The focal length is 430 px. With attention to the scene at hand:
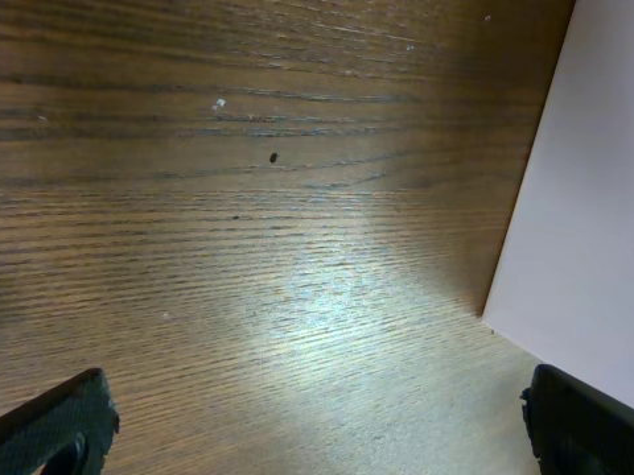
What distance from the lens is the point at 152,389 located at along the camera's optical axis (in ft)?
0.426

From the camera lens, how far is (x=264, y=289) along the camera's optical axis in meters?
0.138

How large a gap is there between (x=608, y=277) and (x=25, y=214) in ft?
0.618

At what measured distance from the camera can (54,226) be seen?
3.93 inches

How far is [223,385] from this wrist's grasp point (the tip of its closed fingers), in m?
0.060

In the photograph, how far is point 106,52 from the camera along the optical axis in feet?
0.304

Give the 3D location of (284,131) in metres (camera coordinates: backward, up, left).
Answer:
(-0.121, 0.030, 0.009)

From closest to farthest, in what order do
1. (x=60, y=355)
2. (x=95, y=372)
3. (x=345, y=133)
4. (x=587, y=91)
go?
(x=95, y=372) < (x=60, y=355) < (x=345, y=133) < (x=587, y=91)

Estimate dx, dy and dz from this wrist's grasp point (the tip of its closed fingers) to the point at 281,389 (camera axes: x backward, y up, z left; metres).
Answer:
(-0.064, -0.023, 0.014)

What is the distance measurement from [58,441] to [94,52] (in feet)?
0.254

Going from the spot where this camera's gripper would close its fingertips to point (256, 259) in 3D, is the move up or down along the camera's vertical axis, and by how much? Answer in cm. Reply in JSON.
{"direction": "up", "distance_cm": 2.7}

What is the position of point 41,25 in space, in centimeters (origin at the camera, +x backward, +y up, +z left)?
(-8.5, 4.2, 5.5)

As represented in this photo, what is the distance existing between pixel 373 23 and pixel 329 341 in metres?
0.109

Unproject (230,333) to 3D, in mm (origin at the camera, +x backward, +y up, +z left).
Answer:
(-137, -30, 27)

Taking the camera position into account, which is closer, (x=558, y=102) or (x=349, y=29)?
(x=349, y=29)

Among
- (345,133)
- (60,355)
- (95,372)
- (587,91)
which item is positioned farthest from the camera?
(587,91)

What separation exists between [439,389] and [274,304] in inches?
4.89

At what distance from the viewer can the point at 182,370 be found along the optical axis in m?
0.133

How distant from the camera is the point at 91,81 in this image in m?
0.093

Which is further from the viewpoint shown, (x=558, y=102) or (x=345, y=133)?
(x=558, y=102)

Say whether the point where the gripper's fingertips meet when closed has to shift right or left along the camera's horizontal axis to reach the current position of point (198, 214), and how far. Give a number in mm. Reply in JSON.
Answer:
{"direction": "left", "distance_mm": 33}

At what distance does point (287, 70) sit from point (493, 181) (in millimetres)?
107

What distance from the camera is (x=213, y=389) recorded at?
142 millimetres

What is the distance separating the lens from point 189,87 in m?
0.104

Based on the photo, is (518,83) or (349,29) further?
(518,83)

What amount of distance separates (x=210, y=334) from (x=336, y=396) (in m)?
0.070

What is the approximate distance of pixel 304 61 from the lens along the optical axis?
117 millimetres
